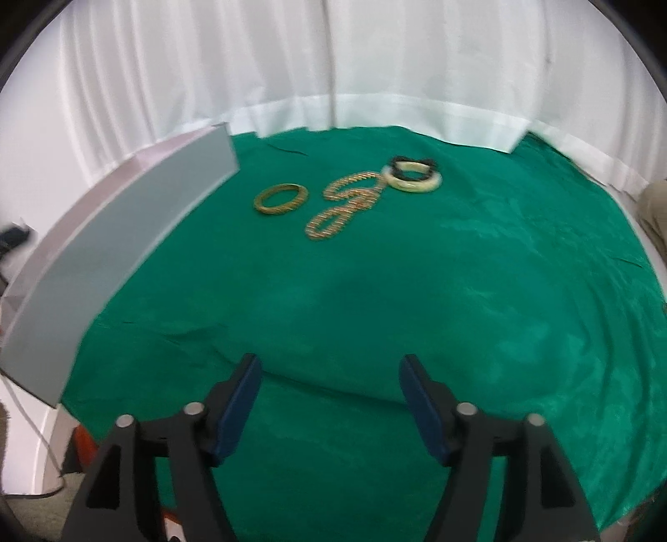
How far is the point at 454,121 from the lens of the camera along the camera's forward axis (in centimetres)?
38.4

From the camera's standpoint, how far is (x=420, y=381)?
3.46 inches

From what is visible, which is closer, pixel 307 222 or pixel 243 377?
pixel 243 377

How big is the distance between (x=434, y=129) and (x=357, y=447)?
0.554m

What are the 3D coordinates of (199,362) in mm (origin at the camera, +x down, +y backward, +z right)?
(55, -167, -96)

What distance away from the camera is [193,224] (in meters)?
0.309

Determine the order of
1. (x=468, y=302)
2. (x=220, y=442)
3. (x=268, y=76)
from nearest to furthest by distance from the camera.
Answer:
(x=220, y=442) < (x=468, y=302) < (x=268, y=76)

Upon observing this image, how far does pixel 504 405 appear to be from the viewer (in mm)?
120

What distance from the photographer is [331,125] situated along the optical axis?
0.507 meters

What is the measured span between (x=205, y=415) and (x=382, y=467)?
100 mm

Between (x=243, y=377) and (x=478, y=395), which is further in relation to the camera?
(x=478, y=395)

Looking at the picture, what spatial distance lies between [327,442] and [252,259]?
0.177 meters

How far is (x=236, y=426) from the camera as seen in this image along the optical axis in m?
0.073

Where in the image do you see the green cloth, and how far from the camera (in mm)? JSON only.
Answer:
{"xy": [418, 312], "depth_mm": 176}

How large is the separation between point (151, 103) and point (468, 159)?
878 mm

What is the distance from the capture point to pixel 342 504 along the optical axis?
10.0cm

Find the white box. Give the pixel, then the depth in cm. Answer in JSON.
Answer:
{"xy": [124, 232], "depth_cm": 25.6}

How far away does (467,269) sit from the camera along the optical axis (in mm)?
197

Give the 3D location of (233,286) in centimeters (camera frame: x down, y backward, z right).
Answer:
(-0.2, -21.7, -8.5)
